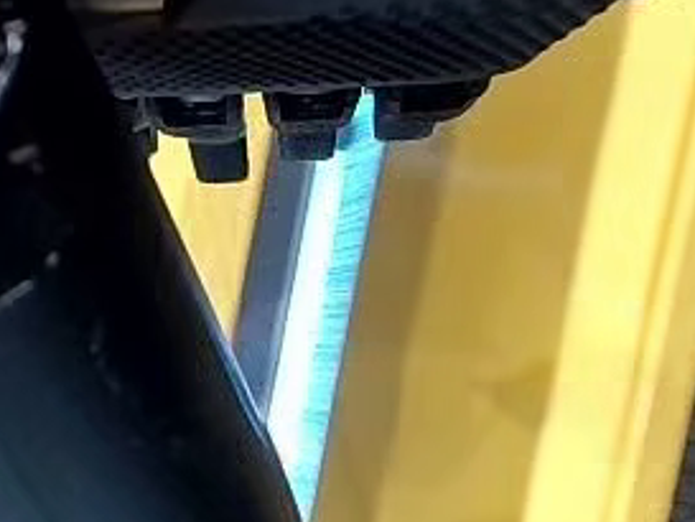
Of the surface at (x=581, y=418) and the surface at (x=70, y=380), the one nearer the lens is the surface at (x=70, y=380).
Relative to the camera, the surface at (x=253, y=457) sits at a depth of 7.5cm.
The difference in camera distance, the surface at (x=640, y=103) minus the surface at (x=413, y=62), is 59.0cm.
